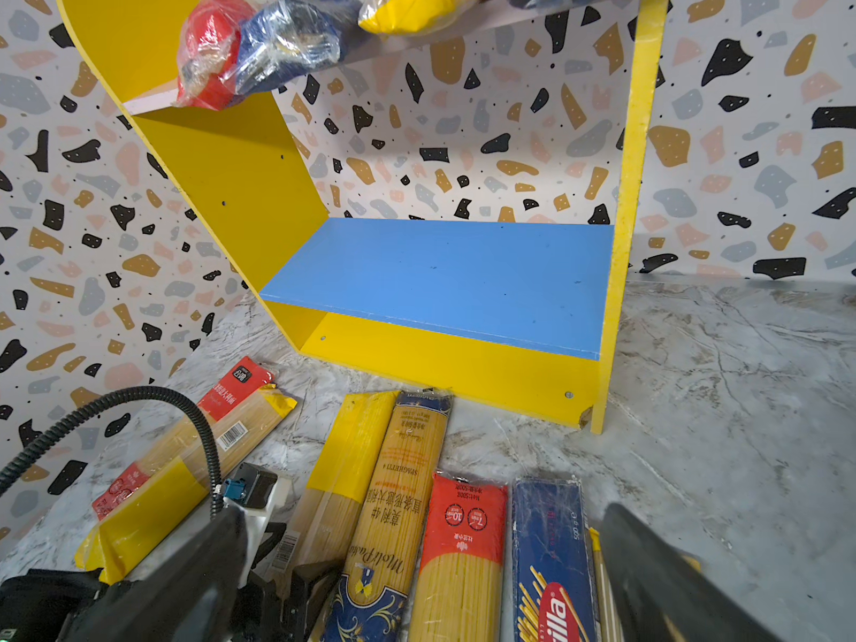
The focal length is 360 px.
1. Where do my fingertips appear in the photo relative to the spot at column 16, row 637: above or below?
Above
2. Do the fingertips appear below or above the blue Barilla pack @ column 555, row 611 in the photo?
Above
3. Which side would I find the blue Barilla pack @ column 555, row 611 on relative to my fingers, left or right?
Right
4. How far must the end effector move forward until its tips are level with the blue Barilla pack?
10.3 centimeters
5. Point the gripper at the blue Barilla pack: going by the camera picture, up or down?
Down
